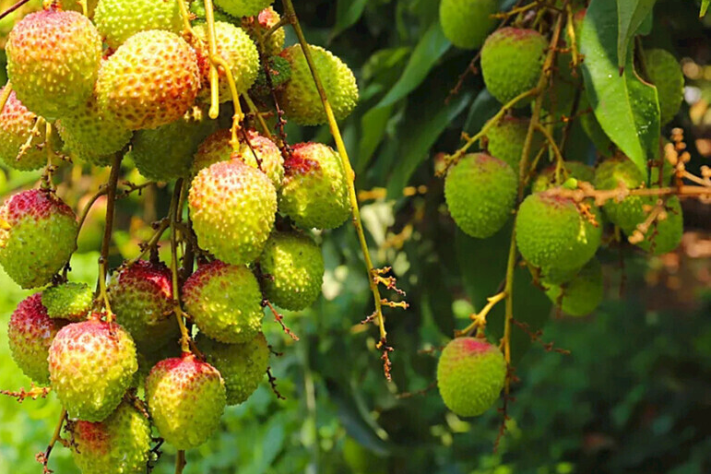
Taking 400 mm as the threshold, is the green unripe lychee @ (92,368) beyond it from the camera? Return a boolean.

true

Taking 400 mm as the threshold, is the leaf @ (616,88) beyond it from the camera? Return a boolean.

true

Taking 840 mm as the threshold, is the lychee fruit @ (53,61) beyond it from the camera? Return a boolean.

false

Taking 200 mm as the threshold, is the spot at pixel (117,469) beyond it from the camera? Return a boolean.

true

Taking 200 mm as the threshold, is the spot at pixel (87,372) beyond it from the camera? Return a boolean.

true

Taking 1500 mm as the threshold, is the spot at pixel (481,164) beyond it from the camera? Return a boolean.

false

